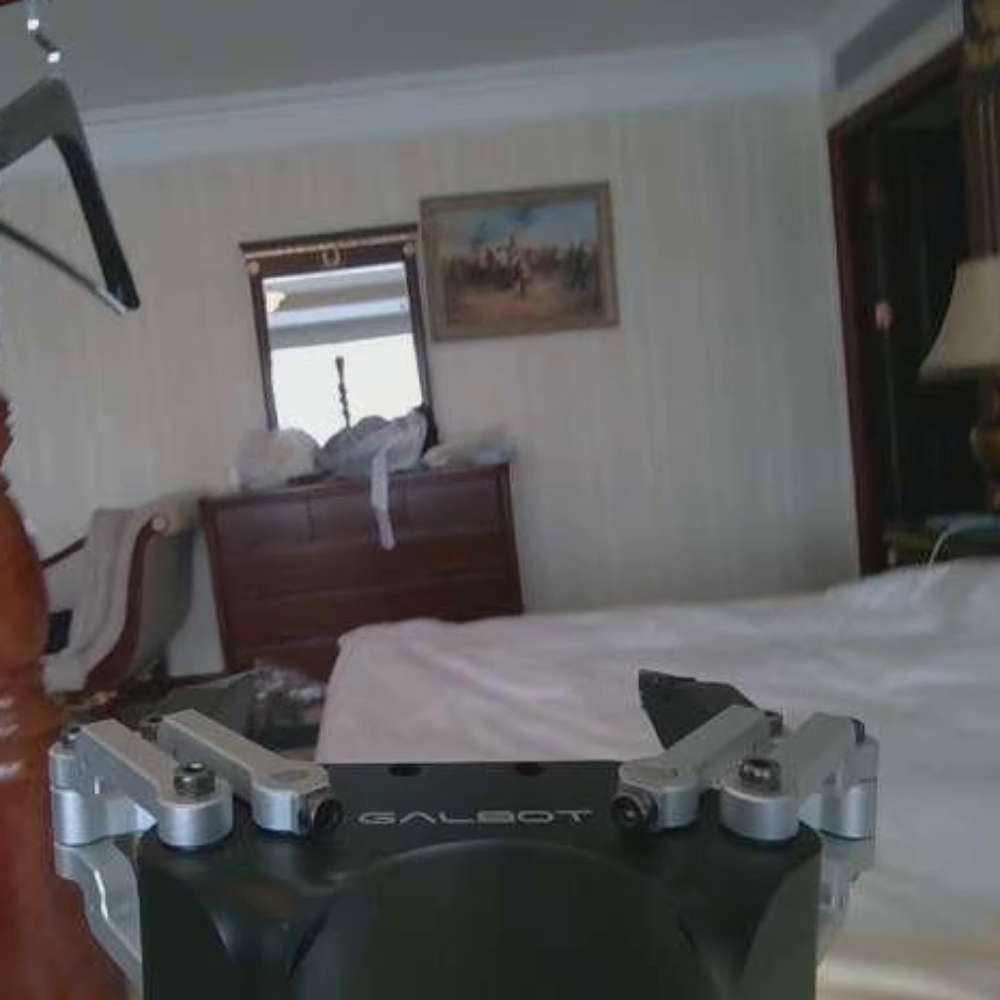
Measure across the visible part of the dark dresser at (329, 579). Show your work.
Actual span ≈ 114.9 cm
Opposite edges: (216, 594), (516, 555)
Span in pixels = √((516 − 216)² + (594 − 555)²) = 303 px
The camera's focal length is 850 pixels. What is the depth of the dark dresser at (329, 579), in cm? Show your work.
Depth = focal length × actual span / span in pixels = 850 × 114.9 / 303 = 322.3 cm
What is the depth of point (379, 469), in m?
3.158
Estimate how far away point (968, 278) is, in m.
2.369
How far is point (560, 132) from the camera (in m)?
3.597
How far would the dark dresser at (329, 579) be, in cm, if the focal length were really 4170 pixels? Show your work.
Depth = focal length × actual span / span in pixels = 4170 × 114.9 / 303 = 1581.3 cm
